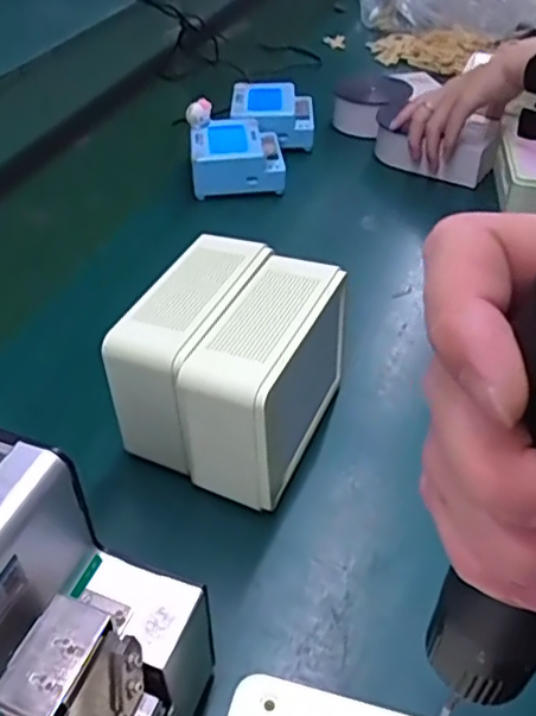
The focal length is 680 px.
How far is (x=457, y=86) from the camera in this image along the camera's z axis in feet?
2.250

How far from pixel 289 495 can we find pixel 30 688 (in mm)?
217

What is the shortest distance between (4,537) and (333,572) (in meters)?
0.209

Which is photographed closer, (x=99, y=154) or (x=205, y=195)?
(x=205, y=195)

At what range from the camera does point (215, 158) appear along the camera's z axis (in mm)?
700

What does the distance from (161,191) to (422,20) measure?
2.059 feet

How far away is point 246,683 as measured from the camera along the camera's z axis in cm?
29.6

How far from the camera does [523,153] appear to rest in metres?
0.696

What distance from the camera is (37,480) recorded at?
265mm

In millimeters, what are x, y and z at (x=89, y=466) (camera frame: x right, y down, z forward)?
(-119, 72, 453)

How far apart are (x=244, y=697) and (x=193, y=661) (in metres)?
0.036

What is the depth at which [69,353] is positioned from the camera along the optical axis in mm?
541

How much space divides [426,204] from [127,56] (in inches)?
24.59

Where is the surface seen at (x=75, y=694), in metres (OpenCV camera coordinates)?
(-0.070, 0.123, 0.248)

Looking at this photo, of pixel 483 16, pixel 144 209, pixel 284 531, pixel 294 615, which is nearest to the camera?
pixel 294 615

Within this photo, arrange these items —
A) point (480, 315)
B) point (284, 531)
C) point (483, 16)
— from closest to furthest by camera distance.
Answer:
point (480, 315) < point (284, 531) < point (483, 16)

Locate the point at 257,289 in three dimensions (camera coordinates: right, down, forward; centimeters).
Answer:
(-0.6, -4.4, 43.6)

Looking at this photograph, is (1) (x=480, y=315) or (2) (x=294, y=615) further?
(2) (x=294, y=615)

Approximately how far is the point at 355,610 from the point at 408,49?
90.7cm

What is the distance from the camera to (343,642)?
36.5 cm

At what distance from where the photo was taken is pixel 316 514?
42.8 centimetres

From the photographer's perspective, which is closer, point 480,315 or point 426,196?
point 480,315

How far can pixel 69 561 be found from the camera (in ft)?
1.003
